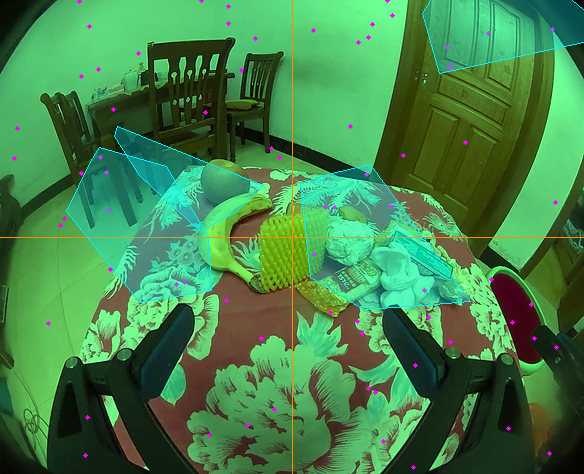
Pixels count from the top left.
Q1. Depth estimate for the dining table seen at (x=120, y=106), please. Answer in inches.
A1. 26.0 in

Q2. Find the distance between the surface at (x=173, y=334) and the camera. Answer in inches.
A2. 3.2 in

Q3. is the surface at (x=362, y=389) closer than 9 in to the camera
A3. Yes

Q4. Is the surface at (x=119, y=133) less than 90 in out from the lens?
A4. Yes

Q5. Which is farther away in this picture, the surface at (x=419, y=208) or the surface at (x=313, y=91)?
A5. The surface at (x=313, y=91)

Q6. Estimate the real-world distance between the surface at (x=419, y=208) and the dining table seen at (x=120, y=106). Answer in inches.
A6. 47.5 in

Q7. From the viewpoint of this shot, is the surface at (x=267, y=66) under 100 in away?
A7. Yes

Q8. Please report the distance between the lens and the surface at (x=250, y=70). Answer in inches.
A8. 59.8 in

